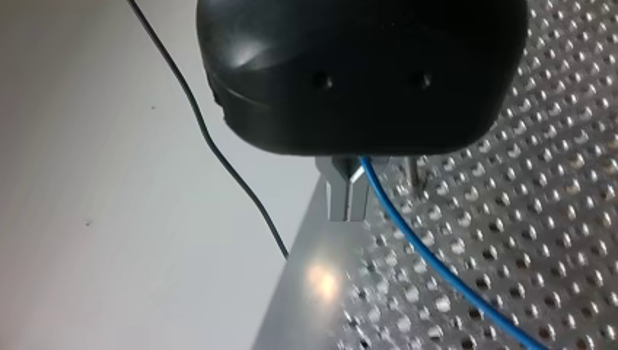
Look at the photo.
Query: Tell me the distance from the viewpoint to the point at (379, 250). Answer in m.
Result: I'd say 0.310 m.
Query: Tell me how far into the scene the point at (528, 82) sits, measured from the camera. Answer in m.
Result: It's roughly 0.338 m from the lens.
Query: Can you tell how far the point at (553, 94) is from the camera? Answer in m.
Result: 0.327 m, roughly.
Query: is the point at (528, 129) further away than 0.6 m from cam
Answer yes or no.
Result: no
